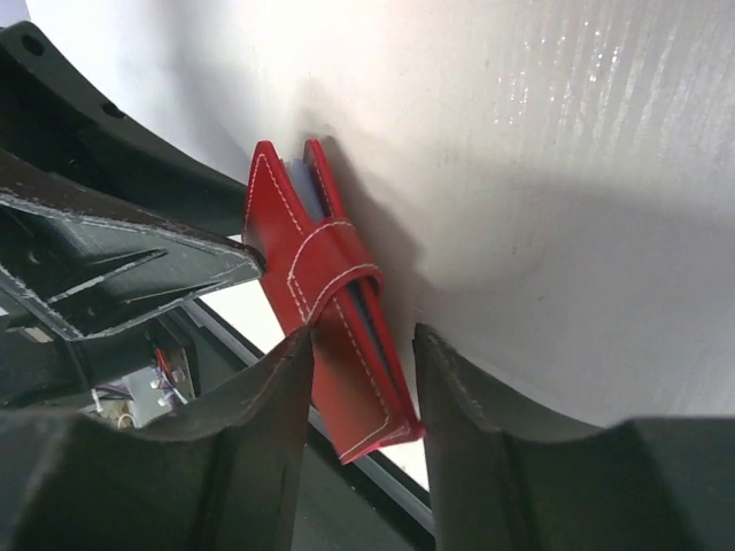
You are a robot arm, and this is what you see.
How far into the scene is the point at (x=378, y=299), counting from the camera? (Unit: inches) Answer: 5.8
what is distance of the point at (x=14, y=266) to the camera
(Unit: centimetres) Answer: 15.8
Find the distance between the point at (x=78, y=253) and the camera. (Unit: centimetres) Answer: 16.8
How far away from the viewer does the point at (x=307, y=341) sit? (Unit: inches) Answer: 5.2
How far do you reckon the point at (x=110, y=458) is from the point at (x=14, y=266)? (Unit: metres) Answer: 0.161
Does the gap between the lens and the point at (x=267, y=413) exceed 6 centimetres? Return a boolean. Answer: True
